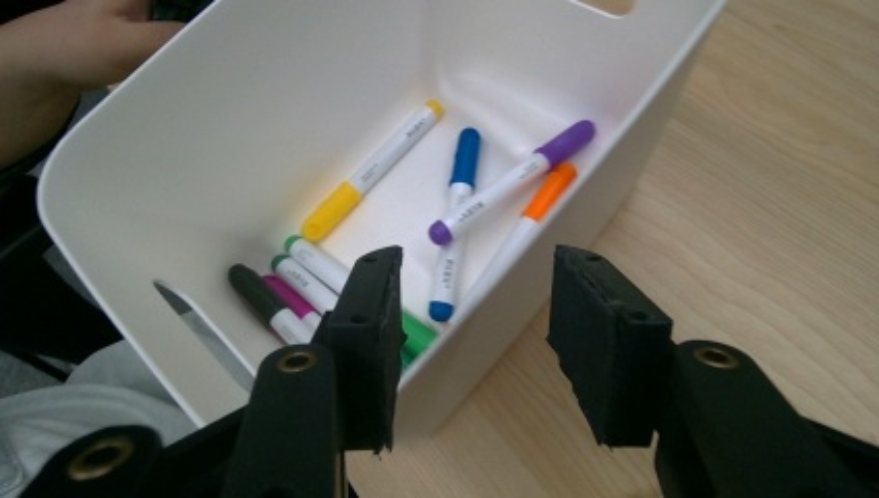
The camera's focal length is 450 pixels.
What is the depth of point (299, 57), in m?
0.26
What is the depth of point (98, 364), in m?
0.39
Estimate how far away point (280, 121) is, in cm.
26.7
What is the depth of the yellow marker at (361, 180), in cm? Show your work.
Physical span ~ 13.5 cm
Edge pixels: (305, 237), (439, 104)
Apparent span = sqrt((439 - 305)**2 + (237 - 104)**2) = 189 px
Distance = focal length * physical span / apparent span = 450 * 13.5 / 189 = 32.1 cm
